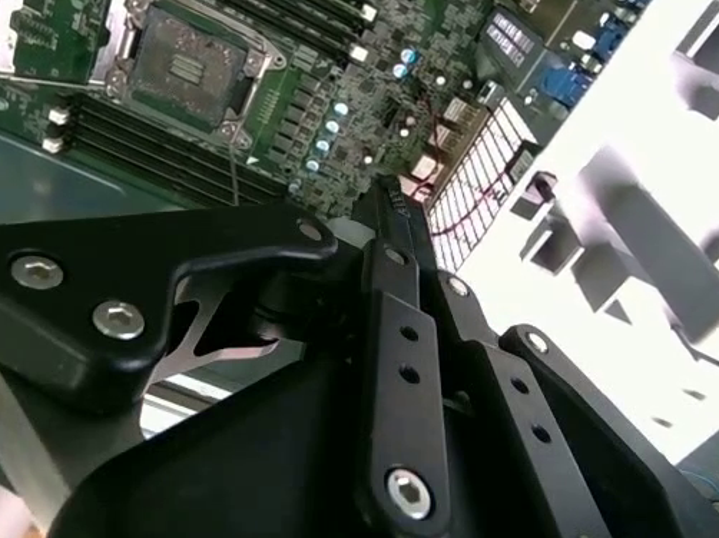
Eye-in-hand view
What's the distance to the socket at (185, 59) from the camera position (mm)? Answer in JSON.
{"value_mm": 325}
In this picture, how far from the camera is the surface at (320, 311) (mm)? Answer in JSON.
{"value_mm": 111}
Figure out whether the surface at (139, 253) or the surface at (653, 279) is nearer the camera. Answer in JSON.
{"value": "surface at (139, 253)"}
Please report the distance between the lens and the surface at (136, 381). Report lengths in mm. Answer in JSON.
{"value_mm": 72}
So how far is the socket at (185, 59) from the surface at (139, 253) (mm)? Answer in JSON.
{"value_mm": 276}
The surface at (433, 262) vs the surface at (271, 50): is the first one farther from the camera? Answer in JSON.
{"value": false}
